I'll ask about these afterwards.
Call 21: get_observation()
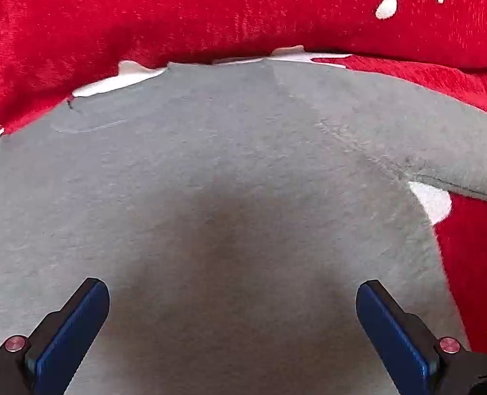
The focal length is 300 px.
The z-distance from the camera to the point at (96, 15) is 232 millimeters.
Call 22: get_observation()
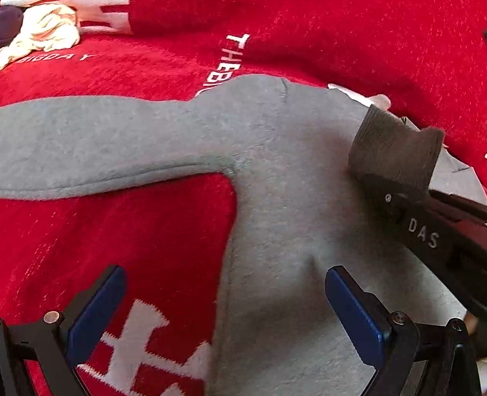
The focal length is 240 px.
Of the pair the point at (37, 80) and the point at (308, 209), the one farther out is the point at (37, 80).
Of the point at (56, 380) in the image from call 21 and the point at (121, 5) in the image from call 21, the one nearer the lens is the point at (56, 380) in the image from call 21.
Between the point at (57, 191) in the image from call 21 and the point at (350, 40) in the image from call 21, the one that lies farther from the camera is the point at (350, 40) in the image from call 21.
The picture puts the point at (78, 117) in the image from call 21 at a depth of 276 millimeters.
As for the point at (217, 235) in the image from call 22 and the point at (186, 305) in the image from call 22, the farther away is the point at (217, 235) in the image from call 22.
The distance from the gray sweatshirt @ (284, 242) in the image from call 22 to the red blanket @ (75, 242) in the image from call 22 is 139 millimeters.
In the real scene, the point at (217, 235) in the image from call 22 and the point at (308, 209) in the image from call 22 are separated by 61 millimeters, point to point.
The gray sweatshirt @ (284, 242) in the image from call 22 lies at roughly 133 millimeters from the camera.
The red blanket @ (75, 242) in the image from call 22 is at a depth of 134 millimeters.
